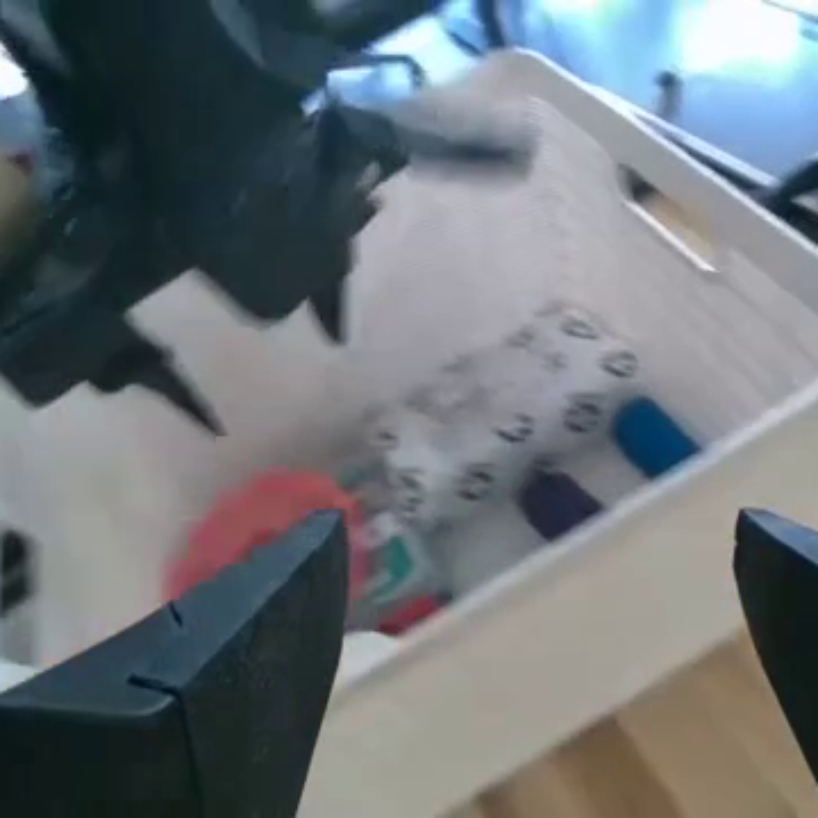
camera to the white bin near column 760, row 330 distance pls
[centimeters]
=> About 33 cm
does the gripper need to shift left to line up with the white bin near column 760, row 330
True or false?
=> False
